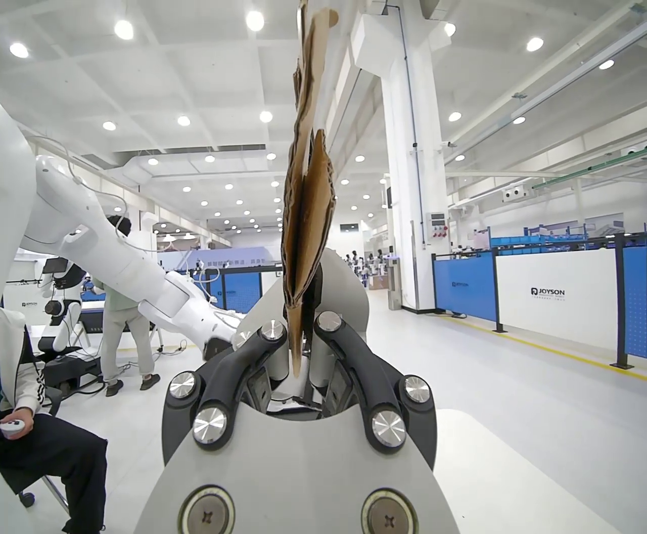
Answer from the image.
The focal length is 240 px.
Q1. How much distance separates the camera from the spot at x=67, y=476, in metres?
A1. Its depth is about 0.733 m.

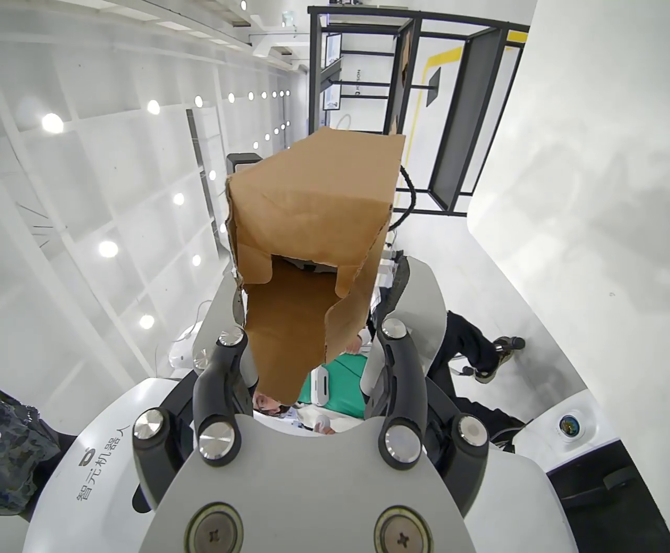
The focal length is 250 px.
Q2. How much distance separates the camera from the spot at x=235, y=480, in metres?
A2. Its depth is about 0.054 m.

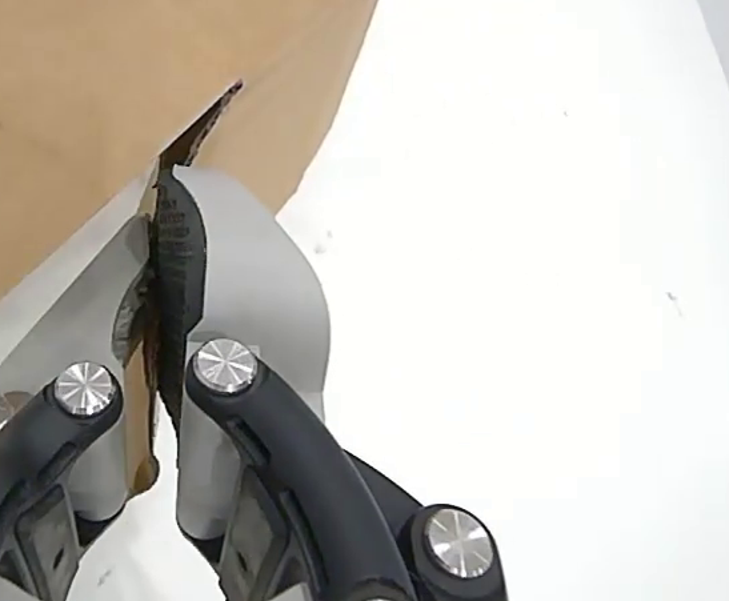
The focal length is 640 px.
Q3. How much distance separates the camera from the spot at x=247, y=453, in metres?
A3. Its depth is about 0.079 m.

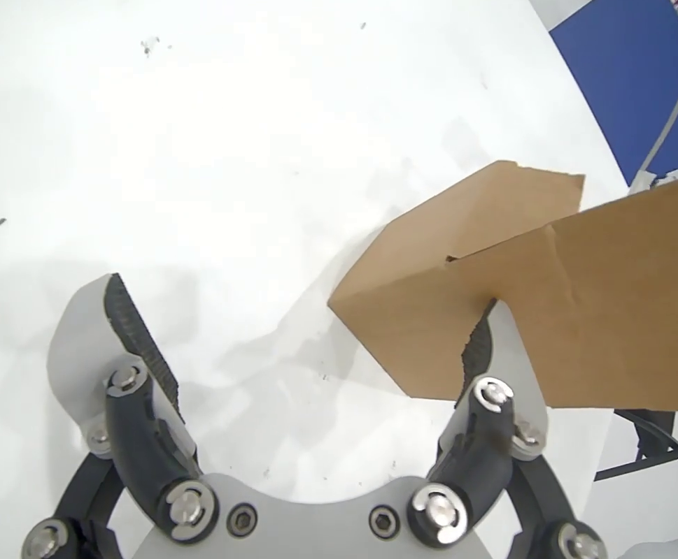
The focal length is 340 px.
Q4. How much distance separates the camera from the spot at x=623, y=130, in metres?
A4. Its depth is about 1.155 m.

